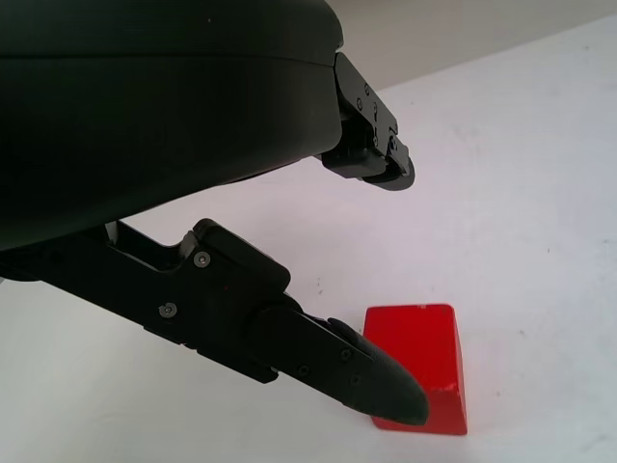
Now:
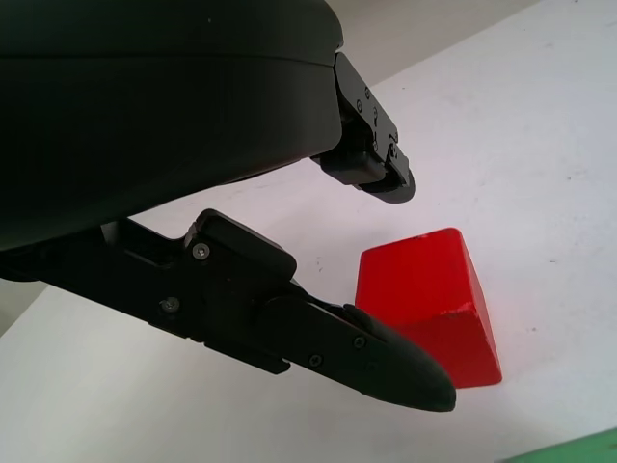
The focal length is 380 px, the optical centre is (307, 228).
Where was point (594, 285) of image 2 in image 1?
[551, 363]
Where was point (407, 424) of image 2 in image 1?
[387, 459]
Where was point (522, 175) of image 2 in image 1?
[509, 240]
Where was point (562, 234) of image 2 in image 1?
[534, 309]
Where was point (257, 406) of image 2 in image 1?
[259, 421]
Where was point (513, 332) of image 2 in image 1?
[481, 393]
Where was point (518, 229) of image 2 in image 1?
[498, 295]
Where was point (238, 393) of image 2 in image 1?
[242, 405]
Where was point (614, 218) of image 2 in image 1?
[577, 303]
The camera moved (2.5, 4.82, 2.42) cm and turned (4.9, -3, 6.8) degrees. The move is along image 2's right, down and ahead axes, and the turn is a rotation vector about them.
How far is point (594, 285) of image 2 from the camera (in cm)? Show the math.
In image 1: (551, 363)
Lens distortion: small
Corrected for the turn = (551, 363) rotated by (-4.9, 3, -6.8) degrees = (606, 373)
Parallax in y = 373 - 285 = 88 px
Pixels from centre = 373 - 228 = 145 px
Depth = (focal length * move down - pixels from centre * move ahead) / parallax = (380 * 4.82 - 145 * 2.42) / 88 = (1831.6 - 350.9) / 88 = 1480.7 / 88 = 16.8 cm
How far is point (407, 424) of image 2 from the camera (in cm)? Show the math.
In image 1: (387, 459)
Lens distortion: small
Corrected for the turn = (387, 459) rotated by (-4.9, 3, -6.8) degrees = (444, 497)
Parallax in y = 497 - 424 = 73 px
Pixels from centre = 497 - 228 = 269 px
Depth = (focal length * move down - pixels from centre * move ahead) / parallax = (380 * 4.82 - 269 * 2.42) / 73 = (1831.6 - 650.98) / 73 = 1180.62 / 73 = 16.2 cm
